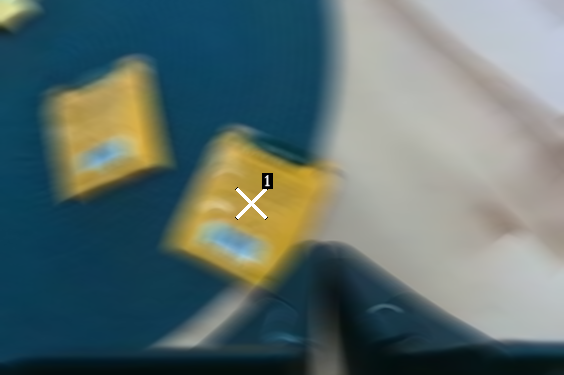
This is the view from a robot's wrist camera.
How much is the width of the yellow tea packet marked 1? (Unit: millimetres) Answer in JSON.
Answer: {"estimate_mm": 66}
